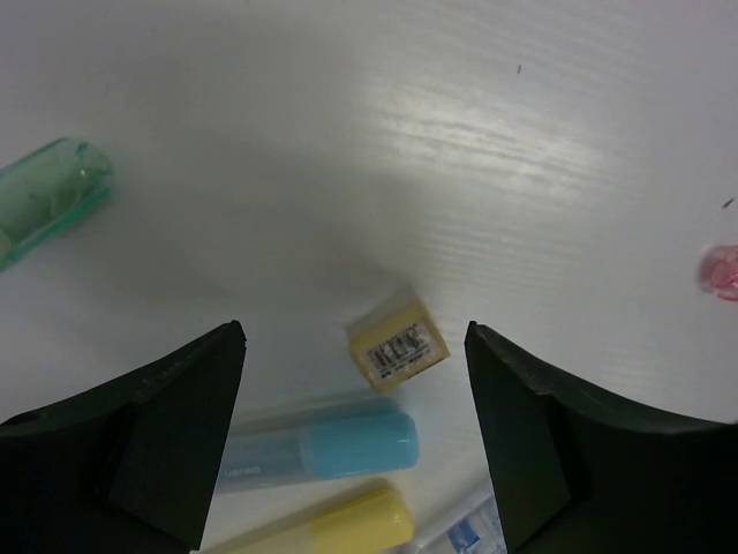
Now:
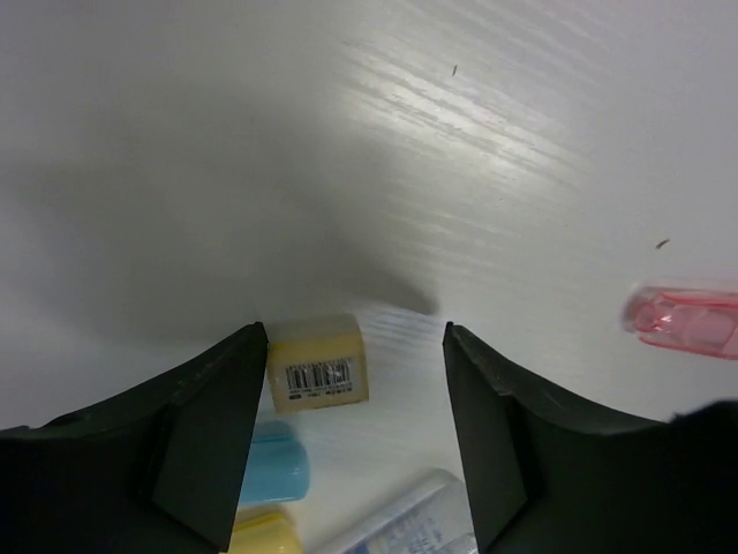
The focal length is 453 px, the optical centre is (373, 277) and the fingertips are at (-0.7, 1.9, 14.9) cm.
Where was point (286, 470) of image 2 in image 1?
[392, 440]
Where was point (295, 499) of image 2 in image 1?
[407, 466]
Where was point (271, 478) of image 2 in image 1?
[376, 448]
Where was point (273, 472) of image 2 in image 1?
[378, 443]
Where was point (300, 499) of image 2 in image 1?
[410, 466]
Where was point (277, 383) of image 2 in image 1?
[367, 367]
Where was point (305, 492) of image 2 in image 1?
[416, 459]
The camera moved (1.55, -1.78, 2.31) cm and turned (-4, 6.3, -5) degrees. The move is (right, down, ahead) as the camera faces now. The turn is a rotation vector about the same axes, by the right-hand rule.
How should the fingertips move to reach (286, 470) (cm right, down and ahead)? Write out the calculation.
Match in image 1: (392, 440)
Lens distortion: small
With the camera's turn undone = (392, 440) rotated by (4, -6.3, 5) degrees = (330, 404)
Shift in y = 404 − 470 = -66 px
Pixels from centre = 404 − 277 = 127 px
Depth = (focal length × move down − pixels from centre × move ahead) ÷ shift = (453 × (-1.78) − 127 × 2.31) ÷ (-66) = (-806.34 − 293.37) ÷ (-66) = -1099.71 ÷ (-66) = 16.7 cm
Right of the camera = (x − centre x) × depth ÷ focal length = (286 − 373) × 16.7 ÷ 453 = -3.2 cm
Down from the camera = (y − centre y) × depth ÷ focal length = (470 − 277) × 16.7 ÷ 453 = 7.1 cm
From the fingertips = (right, down, depth) − fingertips = (-3.2, 7.1, 16.7) − (-0.7, 1.9, 14.9) = (-2.5, 5.2, 1.8) cm
Would closing now pinch that exact spot? no
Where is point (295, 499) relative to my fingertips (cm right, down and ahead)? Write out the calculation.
Match in image 1: (407, 466)
Lens distortion: small
With the camera's turn undone = (407, 466) rotated by (4, -6.3, 5) degrees = (342, 430)
Shift in y = 430 − 499 = -69 px
Pixels from centre = 430 − 277 = 153 px
Depth = (focal length × move down − pixels from centre × move ahead) ÷ shift = (453 × (-1.78) − 153 × 2.31) ÷ (-69) = (-806.34 − 353.43) ÷ (-69) = -1159.77 ÷ (-69) = 16.8 cm
Right of the camera = (x − centre x) × depth ÷ focal length = (295 − 373) × 16.8 ÷ 453 = -2.9 cm
Down from the camera = (y − centre y) × depth ÷ focal length = (499 − 277) × 16.8 ÷ 453 = 8.2 cm
From the fingertips = (right, down, depth) − fingertips = (-2.9, 8.2, 16.8) − (-0.7, 1.9, 14.9) = (-2.2, 6.3, 1.9) cm
Would closing now pinch that exact spot? no
